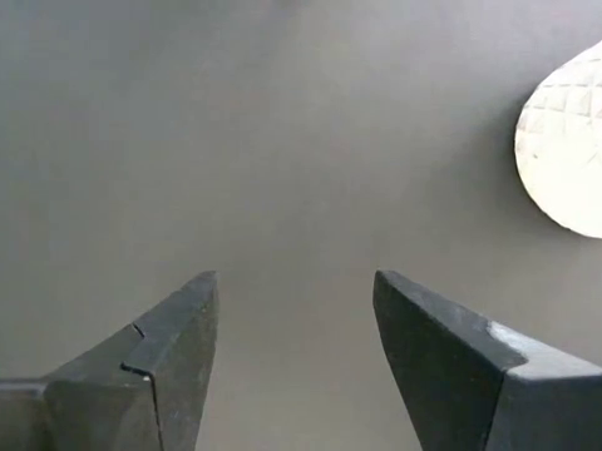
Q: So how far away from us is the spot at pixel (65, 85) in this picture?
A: 26.3 centimetres
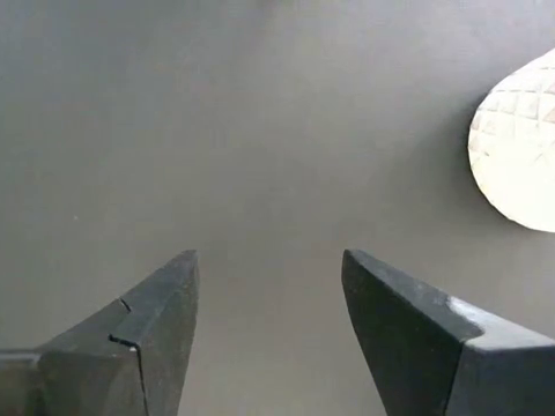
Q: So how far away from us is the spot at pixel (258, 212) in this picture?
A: 27.6 centimetres
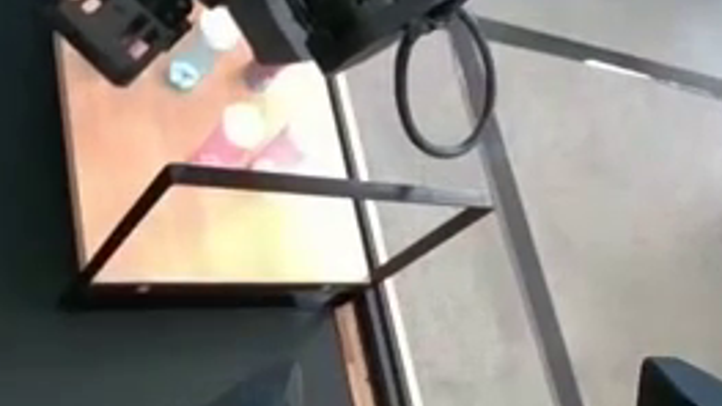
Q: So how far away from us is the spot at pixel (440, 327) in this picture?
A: 182.1 centimetres
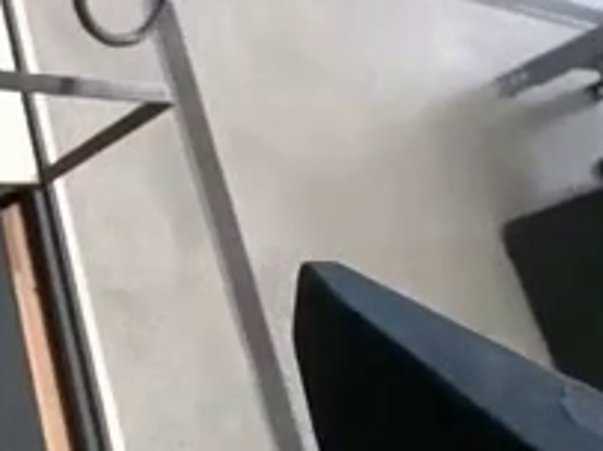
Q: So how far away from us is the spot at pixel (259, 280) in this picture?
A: 207.2 centimetres
